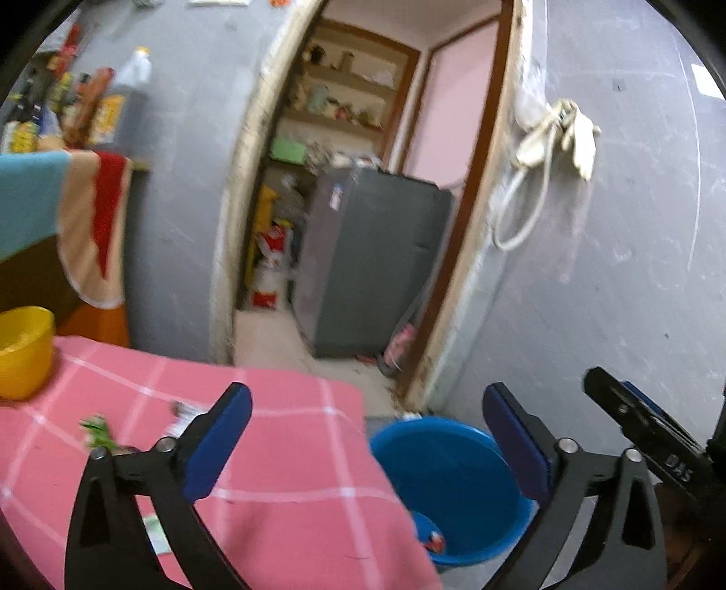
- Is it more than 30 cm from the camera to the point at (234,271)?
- Yes.
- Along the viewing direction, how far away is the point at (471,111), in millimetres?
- Roughly 1066 mm.
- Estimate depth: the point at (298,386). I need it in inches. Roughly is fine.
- Roughly 12 in.
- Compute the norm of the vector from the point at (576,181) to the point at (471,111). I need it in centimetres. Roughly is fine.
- Roughly 75 cm.
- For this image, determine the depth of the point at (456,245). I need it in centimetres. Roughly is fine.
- Roughly 87 cm.
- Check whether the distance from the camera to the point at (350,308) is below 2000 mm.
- Yes.
